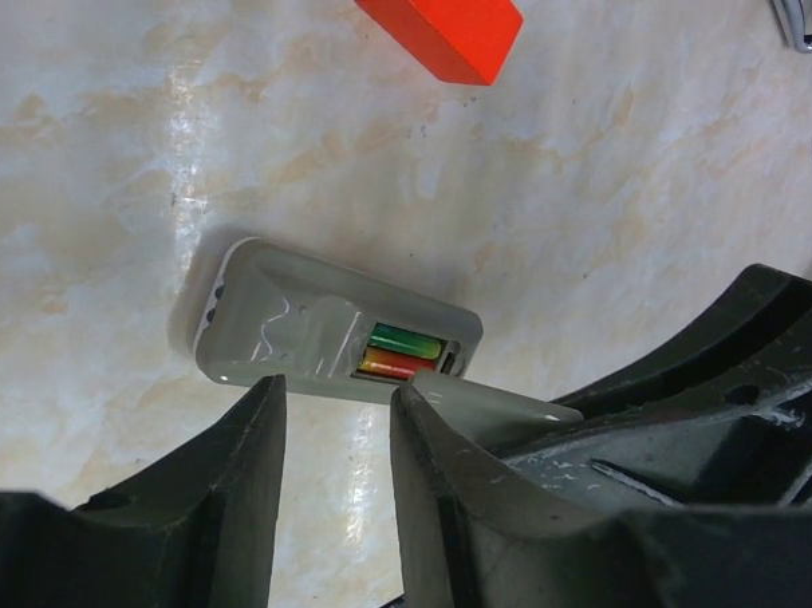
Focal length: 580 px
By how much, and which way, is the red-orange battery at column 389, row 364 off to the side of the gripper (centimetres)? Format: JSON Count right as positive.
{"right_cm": 2.2}

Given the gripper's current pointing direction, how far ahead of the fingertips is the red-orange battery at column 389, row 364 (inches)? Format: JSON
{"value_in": 2.1}

